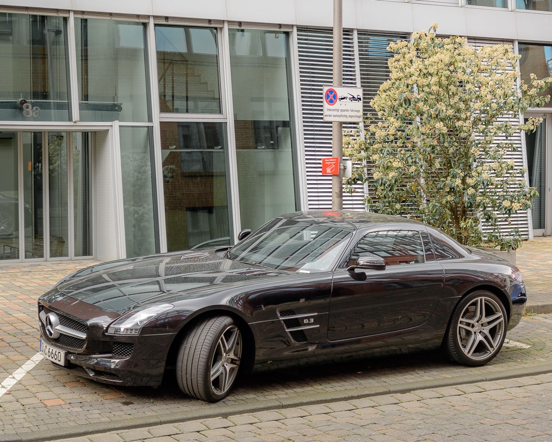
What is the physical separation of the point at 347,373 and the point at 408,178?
187 inches

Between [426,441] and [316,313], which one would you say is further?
[316,313]

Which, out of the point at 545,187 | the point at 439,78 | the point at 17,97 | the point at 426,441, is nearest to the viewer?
the point at 426,441

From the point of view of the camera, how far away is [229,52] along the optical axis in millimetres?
14016

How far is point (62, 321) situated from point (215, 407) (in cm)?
140

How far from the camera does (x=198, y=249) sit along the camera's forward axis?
769cm

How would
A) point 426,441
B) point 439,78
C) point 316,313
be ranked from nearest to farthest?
point 426,441
point 316,313
point 439,78

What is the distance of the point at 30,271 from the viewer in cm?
1205

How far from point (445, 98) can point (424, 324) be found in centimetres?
484

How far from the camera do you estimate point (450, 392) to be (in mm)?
6008

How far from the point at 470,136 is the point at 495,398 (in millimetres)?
5325

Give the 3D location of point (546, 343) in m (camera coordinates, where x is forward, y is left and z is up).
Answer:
(7.87, -3.00, -1.36)

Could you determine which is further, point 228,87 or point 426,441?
point 228,87

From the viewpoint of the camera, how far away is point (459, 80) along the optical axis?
1040 cm

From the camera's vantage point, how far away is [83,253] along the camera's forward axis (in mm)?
13883

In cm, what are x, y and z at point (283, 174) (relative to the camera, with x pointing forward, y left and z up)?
(1462, -15, 96)

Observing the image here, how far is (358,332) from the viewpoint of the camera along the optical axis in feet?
20.0

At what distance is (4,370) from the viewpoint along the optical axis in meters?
6.02

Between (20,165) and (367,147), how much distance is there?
21.8 feet

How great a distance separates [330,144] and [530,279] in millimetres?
5068

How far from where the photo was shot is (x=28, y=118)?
12.5 m

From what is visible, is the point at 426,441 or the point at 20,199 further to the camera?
the point at 20,199

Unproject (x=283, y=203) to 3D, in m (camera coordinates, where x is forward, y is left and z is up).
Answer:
(14.62, -0.16, 0.36)
